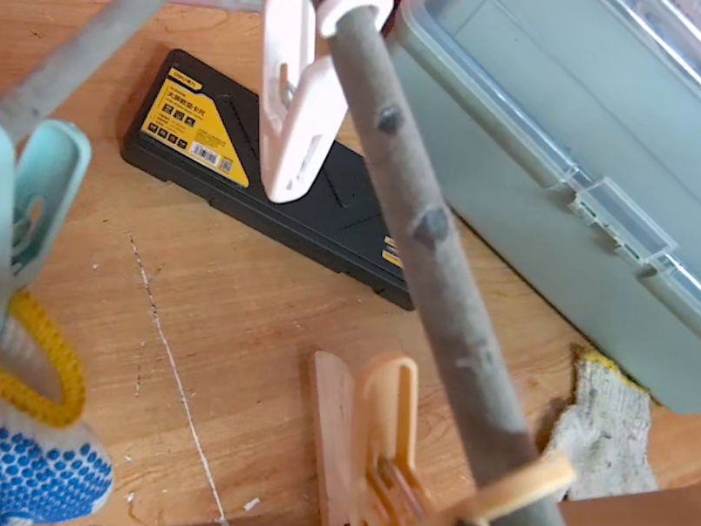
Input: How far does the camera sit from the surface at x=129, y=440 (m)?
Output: Close to 0.321 meters.
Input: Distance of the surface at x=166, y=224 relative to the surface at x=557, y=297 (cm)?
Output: I get 32.9 centimeters.
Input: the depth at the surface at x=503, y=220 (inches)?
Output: Approximately 18.9 inches.
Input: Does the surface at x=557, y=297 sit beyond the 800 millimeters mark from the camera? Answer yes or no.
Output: no
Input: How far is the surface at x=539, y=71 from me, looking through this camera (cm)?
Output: About 40.2 centimeters from the camera.
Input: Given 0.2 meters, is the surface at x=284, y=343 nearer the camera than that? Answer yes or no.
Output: no
